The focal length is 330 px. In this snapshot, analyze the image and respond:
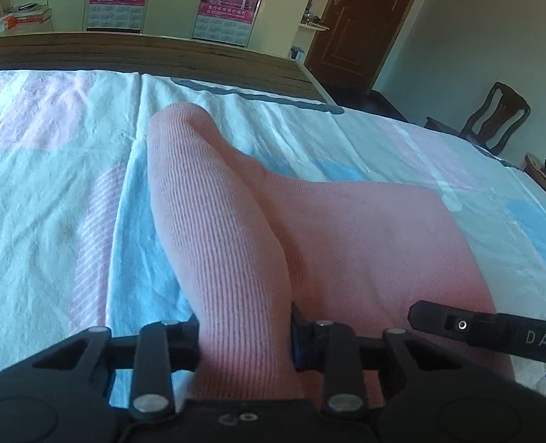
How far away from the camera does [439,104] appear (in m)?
2.518

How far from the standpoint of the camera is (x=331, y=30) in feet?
8.551

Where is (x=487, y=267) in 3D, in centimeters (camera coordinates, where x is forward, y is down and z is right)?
(31.9, 5.0, 24.7)

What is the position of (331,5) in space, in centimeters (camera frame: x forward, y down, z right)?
(242.4, -189.7, 54.7)

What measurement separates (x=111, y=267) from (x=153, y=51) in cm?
155.3

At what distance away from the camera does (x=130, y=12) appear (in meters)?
1.711

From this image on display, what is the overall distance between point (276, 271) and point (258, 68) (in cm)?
161.9

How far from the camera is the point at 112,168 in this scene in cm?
24.1

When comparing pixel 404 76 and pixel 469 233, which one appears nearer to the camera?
pixel 469 233

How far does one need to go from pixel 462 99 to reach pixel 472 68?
0.292 meters

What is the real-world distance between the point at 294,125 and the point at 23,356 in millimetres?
352

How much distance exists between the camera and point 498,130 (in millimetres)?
1946

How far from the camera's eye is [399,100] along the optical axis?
9.744ft

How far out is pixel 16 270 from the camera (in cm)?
15.7

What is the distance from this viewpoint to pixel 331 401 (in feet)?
0.200

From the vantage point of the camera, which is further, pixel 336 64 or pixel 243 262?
pixel 336 64

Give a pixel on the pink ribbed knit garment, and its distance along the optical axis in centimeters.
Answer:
[345, 240], 22.5 centimeters

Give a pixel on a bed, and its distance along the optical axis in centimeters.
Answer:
(13, 205), 18.6 centimeters
